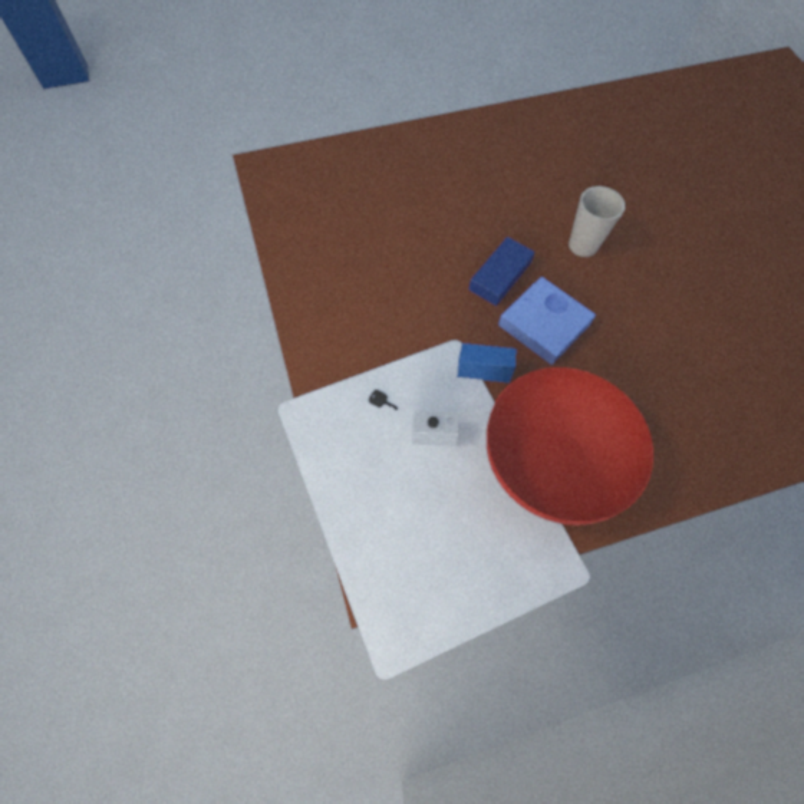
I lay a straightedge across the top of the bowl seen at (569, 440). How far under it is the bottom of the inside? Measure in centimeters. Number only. 7.5
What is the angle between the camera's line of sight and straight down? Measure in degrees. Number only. 26
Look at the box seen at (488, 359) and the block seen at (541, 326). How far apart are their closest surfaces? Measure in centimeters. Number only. 4.6
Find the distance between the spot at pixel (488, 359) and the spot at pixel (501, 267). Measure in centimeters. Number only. 18.5
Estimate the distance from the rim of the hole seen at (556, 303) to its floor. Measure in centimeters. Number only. 1.4
